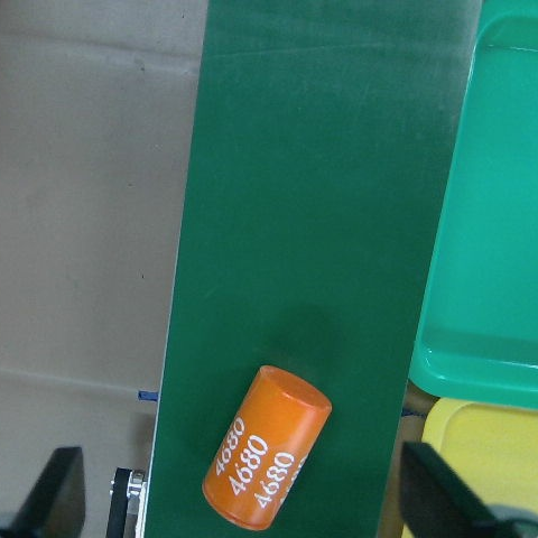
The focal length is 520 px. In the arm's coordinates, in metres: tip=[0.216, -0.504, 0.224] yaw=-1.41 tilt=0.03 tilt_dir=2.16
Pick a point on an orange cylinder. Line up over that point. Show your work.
Orange cylinder: at (279, 420)
Where the gripper would land: (229, 340)
Offset right in the picture ≈ 0.025 m
Offset up in the picture ≈ -0.038 m
Picture right, in the arm's axes = (cos(yaw), sin(yaw)) = (cos(-1.41), sin(-1.41)) = (0.160, -0.987)
Picture up, in the arm's axes = (-sin(yaw), cos(yaw)) = (0.987, 0.160)
Move = offset right × picture right + offset up × picture up = 0.025 × (0.160, -0.987) + (-0.038) × (0.987, 0.160) = (-0.034, -0.031) m
Goal = tip + move = (0.216, -0.504) + (-0.034, -0.031) = (0.182, -0.535) m
Distance to move = √((-0.034)² + (-0.031)²) = 0.046 m
Lined up already (within 0.02 m)? 0.046 ≥ 0.02, so no
